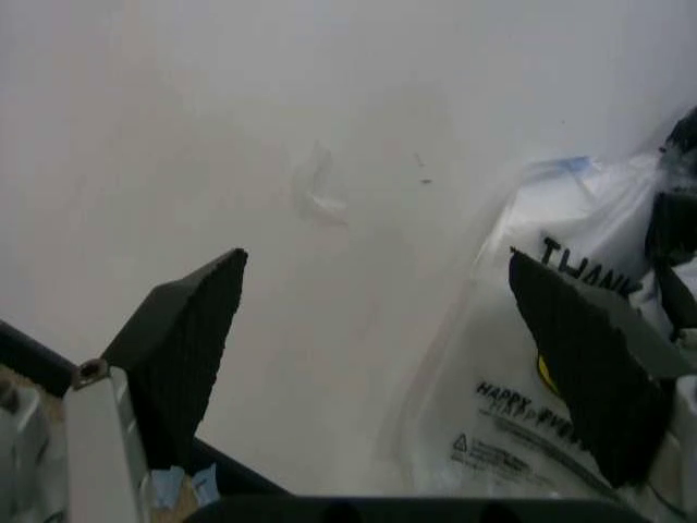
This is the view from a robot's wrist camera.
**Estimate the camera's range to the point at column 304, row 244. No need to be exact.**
The depth is 17 inches.

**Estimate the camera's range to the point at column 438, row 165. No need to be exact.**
The depth is 16 inches.

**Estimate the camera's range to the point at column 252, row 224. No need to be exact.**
The depth is 17 inches.

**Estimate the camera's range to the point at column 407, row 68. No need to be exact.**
The depth is 15 inches.

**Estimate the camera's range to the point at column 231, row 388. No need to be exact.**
The depth is 20 inches.

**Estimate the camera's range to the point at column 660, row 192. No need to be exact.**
The depth is 14 inches.

